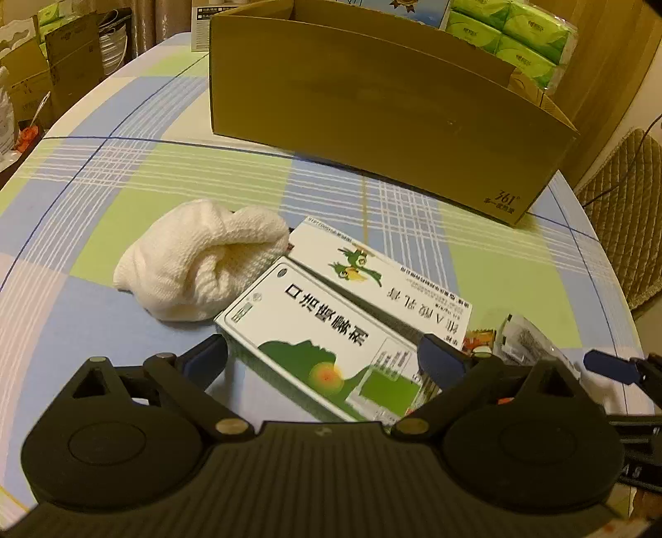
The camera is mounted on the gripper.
Operator: Kindly provide the distance between the worktop at <124, 199> and the green-and-white medicine box at <319, 339>.
[1] 11.4 cm
[2] 20.2 cm
Robot: 2
Operator: Is the separation between the green-and-white medicine box at <319, 339> and the camera under 8.8 cm?
[1] Yes
[2] No
Robot: 2
Operator: which of the worktop at <124, 199> and the point at <401, 378> does the camera see from farther away
[1] the point at <401, 378>
[2] the worktop at <124, 199>
Robot: 2
